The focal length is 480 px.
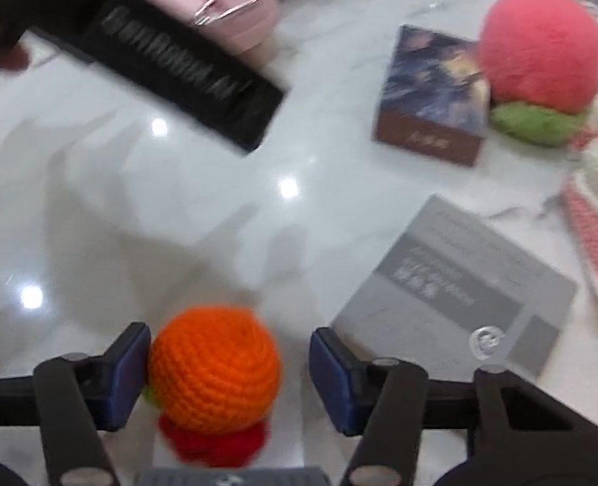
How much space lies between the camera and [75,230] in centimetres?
22.1

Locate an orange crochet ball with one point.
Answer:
[213,372]

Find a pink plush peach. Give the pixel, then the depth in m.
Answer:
(541,63), 0.224 m

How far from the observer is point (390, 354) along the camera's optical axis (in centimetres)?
17.8

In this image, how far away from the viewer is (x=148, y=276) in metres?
0.210

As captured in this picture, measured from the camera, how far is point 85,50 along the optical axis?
93 mm

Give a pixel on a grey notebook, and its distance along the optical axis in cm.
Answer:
[457, 291], 19.1 cm

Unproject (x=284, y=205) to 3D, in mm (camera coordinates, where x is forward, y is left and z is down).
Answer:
(233, 7, -18)

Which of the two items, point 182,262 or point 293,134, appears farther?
point 293,134

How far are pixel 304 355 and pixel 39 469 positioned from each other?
11.6 cm

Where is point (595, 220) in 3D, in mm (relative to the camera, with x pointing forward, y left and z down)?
(209, -145, -9)

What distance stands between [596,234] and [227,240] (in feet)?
0.581

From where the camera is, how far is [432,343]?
0.179 meters

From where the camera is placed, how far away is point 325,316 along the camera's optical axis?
0.202 meters

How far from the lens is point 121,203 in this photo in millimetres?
232

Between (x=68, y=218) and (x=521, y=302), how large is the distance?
8.33 inches

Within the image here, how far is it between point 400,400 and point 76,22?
99mm

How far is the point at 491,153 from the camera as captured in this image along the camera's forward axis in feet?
0.846

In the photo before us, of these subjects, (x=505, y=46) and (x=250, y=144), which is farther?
(x=505, y=46)

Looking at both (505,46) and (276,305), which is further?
(505,46)
